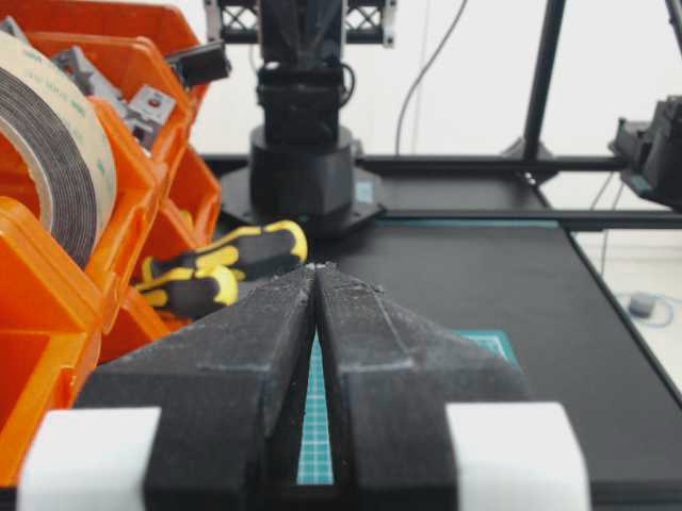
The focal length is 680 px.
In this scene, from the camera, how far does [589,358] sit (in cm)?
61.3

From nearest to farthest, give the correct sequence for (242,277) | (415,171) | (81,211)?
(81,211) < (242,277) < (415,171)

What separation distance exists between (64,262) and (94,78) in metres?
0.173

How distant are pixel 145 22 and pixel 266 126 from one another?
302 mm

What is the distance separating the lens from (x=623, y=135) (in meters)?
0.947

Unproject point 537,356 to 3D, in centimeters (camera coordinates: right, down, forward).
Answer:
(19.0, 9.5, 61.2)

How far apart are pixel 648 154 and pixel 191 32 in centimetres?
67.2

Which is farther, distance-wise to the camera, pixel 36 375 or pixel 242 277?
pixel 242 277

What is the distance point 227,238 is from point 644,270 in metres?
2.155

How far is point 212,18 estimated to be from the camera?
0.544m

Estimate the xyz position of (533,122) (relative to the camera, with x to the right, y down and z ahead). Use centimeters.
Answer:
(27.9, -17.5, 92.1)

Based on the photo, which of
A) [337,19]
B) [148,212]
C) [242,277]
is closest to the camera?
[148,212]

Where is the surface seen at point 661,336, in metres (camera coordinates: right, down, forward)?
(0.958, 0.247, 1.941)

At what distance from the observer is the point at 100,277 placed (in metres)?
0.244

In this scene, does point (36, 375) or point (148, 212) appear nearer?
point (36, 375)

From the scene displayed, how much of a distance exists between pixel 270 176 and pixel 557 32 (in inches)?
16.32

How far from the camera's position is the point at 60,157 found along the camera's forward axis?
0.770ft

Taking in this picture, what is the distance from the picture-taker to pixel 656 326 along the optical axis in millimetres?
1986

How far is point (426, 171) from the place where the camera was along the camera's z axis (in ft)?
3.134

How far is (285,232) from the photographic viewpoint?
1.313 feet

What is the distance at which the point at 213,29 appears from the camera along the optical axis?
1.805 ft

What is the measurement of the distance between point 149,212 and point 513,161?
0.738 metres
